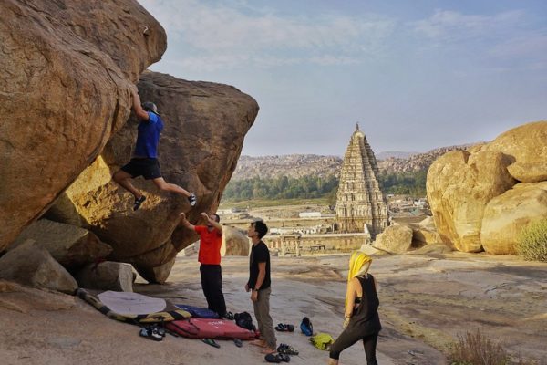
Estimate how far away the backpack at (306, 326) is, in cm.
673.0
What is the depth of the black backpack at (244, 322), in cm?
590.2
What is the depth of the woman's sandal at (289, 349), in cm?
549.6
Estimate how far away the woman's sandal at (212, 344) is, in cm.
502.3
